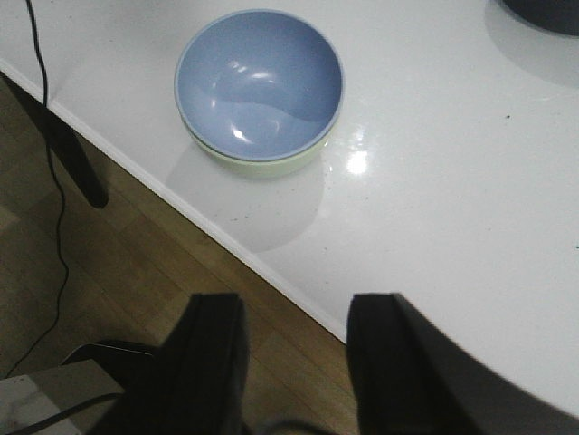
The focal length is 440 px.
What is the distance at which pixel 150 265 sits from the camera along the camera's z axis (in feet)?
3.81

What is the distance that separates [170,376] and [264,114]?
0.35 metres

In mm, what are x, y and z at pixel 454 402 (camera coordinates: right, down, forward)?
(26, 30, 70)

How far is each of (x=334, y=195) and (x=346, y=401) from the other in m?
0.77

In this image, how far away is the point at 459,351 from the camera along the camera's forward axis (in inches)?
3.25

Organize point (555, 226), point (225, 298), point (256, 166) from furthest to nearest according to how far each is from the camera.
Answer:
point (555, 226), point (256, 166), point (225, 298)

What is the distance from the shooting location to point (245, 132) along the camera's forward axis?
1.336ft

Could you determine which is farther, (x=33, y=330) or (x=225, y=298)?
(x=33, y=330)

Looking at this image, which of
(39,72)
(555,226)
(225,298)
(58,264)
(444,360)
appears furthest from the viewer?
(58,264)

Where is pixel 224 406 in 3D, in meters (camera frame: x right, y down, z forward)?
(-0.010, 0.033, 0.074)

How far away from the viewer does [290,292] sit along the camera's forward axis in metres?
0.35

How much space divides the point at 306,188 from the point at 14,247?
1.08 metres

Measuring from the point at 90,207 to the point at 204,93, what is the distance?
38.25 inches

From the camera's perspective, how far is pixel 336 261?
0.37 meters

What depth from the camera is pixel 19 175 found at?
128.6cm

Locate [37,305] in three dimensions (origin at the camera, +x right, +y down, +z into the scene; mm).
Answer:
(-617, 245, 1114)

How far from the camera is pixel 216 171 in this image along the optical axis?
1.331 ft

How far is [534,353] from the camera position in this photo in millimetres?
334

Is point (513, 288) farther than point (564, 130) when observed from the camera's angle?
No

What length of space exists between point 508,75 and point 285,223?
282mm

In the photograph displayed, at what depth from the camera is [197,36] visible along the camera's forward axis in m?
0.36

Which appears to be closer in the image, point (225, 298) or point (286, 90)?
point (225, 298)

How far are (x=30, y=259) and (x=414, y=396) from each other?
1.30m
